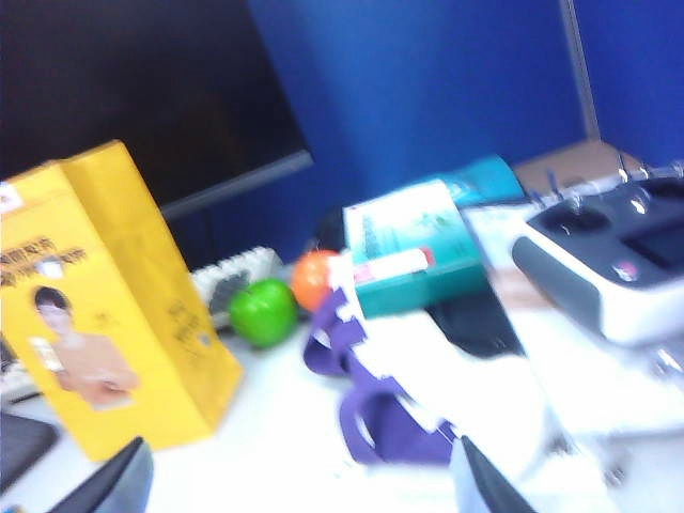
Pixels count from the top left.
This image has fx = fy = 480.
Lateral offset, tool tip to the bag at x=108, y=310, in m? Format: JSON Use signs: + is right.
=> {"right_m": -0.200}
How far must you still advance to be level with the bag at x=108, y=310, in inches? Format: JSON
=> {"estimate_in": 10.4}
